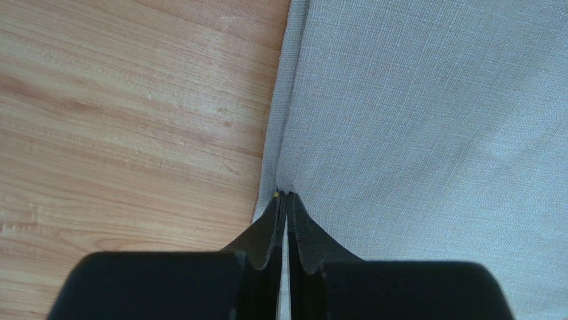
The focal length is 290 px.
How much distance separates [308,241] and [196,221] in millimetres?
94

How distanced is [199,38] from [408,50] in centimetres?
8.5

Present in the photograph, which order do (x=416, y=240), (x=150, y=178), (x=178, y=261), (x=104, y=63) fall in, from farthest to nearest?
(x=416, y=240)
(x=150, y=178)
(x=104, y=63)
(x=178, y=261)

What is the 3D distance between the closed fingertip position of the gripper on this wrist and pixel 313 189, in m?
0.015

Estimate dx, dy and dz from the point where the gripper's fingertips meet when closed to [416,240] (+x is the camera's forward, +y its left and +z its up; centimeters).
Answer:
(2.0, -7.7, -2.7)

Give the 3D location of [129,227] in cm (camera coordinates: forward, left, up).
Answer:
(16.1, 8.9, -3.6)

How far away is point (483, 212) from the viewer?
161 millimetres

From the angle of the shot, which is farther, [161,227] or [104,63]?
[161,227]

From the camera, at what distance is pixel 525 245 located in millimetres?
173

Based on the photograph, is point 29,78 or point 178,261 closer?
point 178,261

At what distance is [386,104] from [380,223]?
2.75 inches

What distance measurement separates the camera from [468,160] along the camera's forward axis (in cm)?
14.3

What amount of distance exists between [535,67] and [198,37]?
142 millimetres

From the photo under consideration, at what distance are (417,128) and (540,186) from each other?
0.081 metres

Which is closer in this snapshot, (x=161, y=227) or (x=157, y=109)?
(x=157, y=109)

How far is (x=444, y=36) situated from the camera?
0.115m

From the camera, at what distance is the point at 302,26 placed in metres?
0.112

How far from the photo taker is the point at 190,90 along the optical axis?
124mm

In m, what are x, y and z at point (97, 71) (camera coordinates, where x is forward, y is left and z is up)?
(0.119, 0.080, 0.038)

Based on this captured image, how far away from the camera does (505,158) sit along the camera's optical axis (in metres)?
0.143

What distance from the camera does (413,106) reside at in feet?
0.426

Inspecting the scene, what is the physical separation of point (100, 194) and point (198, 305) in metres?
0.149

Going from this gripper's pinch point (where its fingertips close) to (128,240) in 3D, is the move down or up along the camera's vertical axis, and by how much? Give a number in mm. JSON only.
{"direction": "down", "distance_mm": 26}

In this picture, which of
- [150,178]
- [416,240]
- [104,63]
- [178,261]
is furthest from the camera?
[416,240]

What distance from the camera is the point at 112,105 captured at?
12.6 centimetres

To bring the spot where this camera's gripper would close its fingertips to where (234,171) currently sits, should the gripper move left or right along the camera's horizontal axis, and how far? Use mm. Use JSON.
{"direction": "left", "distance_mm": 26}

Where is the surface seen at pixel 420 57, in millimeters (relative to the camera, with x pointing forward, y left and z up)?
(119, -55, 44)
